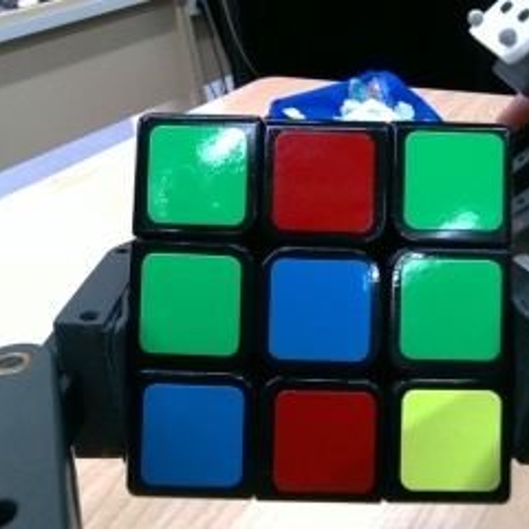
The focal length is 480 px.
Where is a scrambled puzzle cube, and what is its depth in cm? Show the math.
Location: (320, 384)
Opposite edges: (315, 498), (327, 121)
Size in the image = sqrt((327 - 315)**2 + (498 - 121)**2) = 377 px
Actual size ~ 5.8 cm
Depth = focal length * actual size / size in the image = 480 * 5.8 / 377 = 7.4 cm
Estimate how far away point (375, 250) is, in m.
0.076
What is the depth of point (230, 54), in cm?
149.5
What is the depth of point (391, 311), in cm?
7.3
